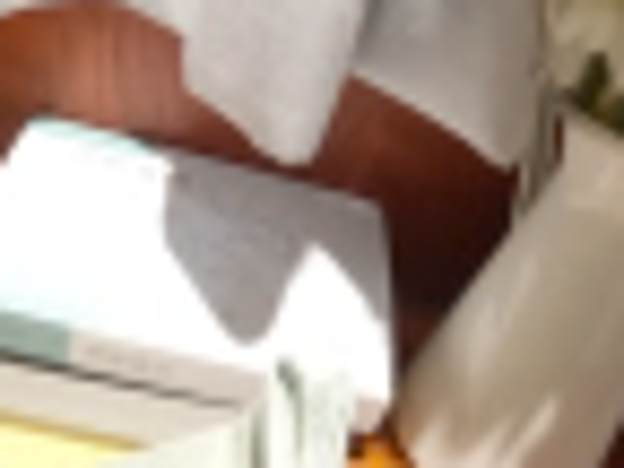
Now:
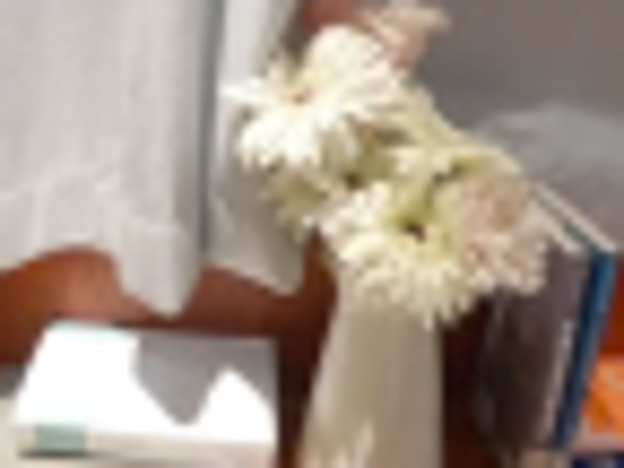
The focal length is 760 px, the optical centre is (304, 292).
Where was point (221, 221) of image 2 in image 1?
[415, 5]
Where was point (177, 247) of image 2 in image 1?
[338, 27]
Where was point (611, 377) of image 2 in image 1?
out of view
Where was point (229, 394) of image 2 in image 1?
[318, 296]
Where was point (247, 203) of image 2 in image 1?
out of view
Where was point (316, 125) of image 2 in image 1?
out of view
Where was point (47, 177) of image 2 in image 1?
out of view
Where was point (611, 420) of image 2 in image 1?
out of view
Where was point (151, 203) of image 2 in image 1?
out of view
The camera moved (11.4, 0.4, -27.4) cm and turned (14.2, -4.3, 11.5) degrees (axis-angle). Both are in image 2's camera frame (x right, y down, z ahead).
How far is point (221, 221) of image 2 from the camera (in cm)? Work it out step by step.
Same point in image 1: (415, 5)
Lens distortion: too large to triangulate
Depth by eye ≈ 57.8 cm
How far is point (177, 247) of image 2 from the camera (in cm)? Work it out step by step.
Same point in image 1: (338, 27)
Lens distortion: too large to triangulate
Depth by eye ≈ 54.0 cm
